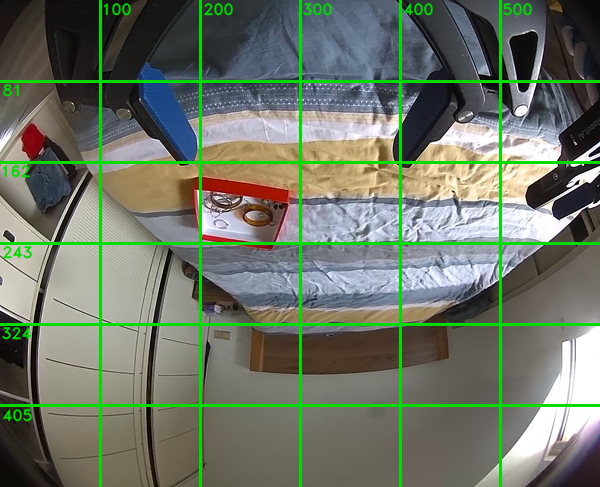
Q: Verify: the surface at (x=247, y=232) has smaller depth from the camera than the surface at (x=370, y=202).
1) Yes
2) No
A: 2
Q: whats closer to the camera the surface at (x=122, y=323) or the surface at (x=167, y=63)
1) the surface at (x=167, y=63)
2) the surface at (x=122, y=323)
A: 1
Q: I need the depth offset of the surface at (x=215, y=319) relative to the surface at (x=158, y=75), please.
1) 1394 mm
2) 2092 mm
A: 2
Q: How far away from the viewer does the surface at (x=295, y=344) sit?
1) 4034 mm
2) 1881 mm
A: 2
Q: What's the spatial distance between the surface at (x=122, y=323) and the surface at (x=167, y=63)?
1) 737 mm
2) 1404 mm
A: 2
